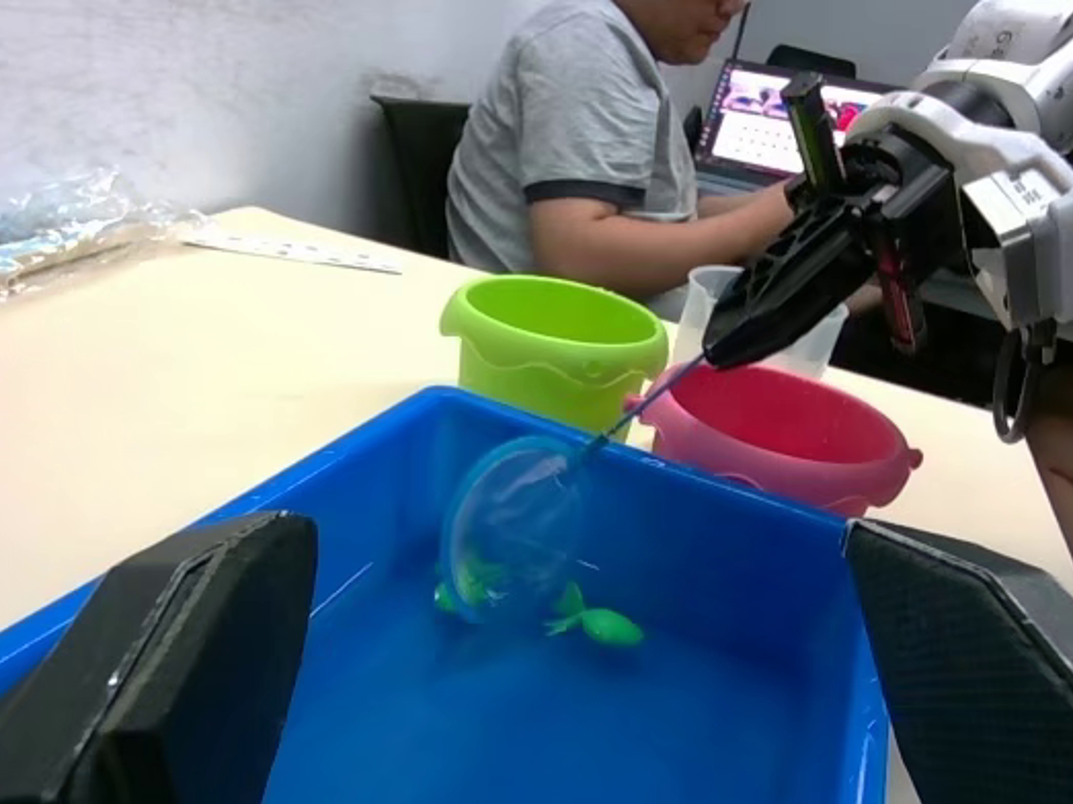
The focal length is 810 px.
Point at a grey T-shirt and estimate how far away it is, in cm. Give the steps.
Pixel: (573, 122)
Edges: (452, 167), (670, 94)
Apparent size = √((670 − 452)² + (167 − 94)²) = 230 px
Real size ≈ 26.1 cm
Distance = focal length × real size ÷ apparent size = 810 × 26.1 ÷ 230 = 91.9 cm
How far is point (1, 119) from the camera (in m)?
0.60
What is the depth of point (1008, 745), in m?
0.07
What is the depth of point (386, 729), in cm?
24.6
